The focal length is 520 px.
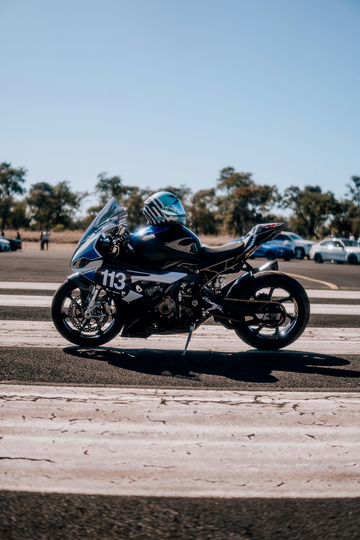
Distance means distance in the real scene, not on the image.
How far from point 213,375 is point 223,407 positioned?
2.64 feet

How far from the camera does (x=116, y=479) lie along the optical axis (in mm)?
2502

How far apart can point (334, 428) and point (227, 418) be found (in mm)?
662

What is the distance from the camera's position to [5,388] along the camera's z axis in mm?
3807

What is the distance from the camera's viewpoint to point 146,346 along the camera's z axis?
5383mm

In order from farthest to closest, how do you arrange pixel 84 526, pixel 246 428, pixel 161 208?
pixel 161 208
pixel 246 428
pixel 84 526

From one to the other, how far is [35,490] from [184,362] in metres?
2.43

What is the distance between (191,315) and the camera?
5.05 meters

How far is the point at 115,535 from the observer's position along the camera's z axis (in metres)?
2.08

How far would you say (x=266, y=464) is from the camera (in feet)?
8.85

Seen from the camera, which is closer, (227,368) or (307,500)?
(307,500)

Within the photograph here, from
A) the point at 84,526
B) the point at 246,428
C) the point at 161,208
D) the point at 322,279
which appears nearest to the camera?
the point at 84,526

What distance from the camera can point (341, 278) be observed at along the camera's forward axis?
51.5 ft

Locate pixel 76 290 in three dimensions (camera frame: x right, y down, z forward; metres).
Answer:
(-1.24, 0.24, 6.16)

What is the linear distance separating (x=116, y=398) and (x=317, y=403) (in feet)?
4.65

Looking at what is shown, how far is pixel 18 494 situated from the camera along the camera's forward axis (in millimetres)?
2363

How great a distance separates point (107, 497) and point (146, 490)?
0.62ft

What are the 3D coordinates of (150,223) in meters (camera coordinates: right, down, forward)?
(-0.30, -0.47, 5.26)

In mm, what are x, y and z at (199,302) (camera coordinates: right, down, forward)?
(192, 319, 5062)

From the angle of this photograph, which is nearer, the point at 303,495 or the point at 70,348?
the point at 303,495

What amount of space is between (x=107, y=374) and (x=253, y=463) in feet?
6.13

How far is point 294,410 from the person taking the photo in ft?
11.4

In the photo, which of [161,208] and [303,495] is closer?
[303,495]
